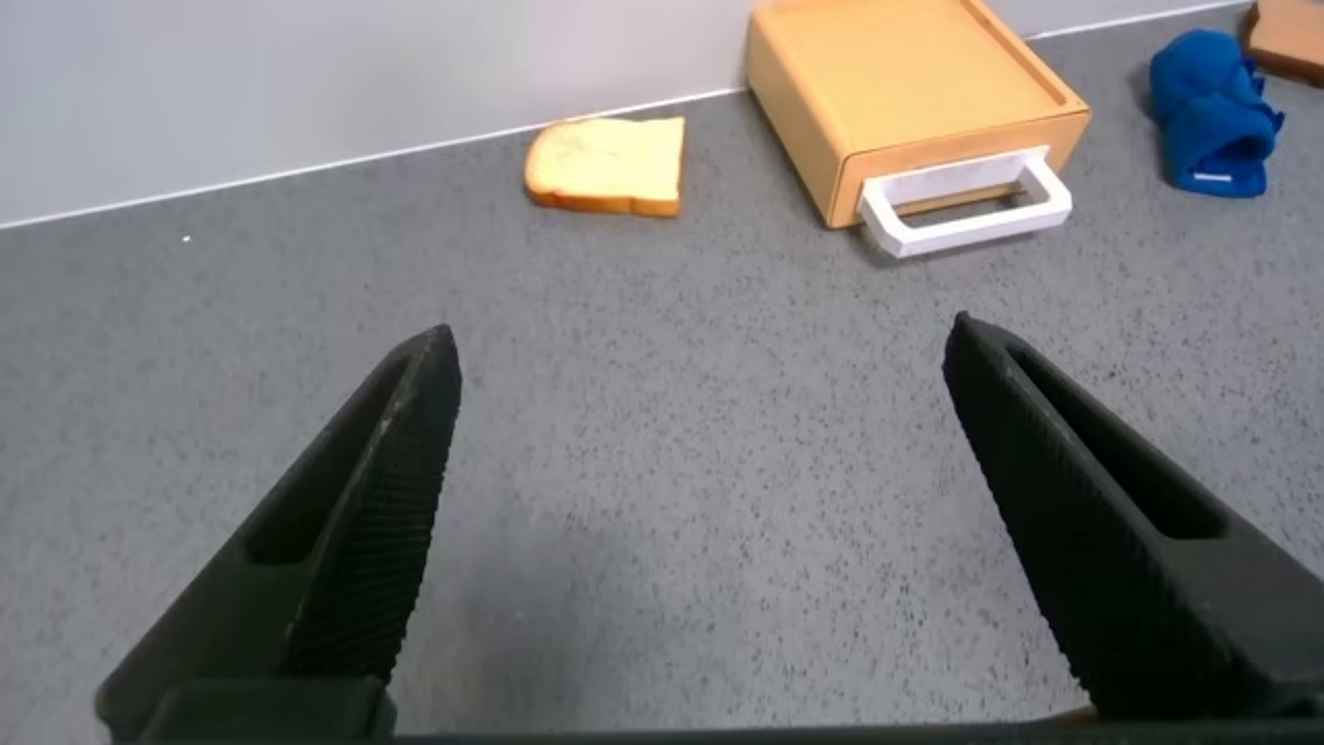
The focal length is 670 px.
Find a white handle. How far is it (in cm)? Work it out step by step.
Pixel: (973, 174)
Edge pixels: (868, 221), (1061, 183)
Span in pixels = sqrt((1061 - 868)^2 + (221 - 183)^2) = 197 px
Real span ≈ 14.9 cm
Depth = focal length * real span / span in pixels = 670 * 14.9 / 197 = 50.7 cm
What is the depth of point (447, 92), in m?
0.58
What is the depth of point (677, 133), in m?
0.58
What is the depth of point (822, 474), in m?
0.42
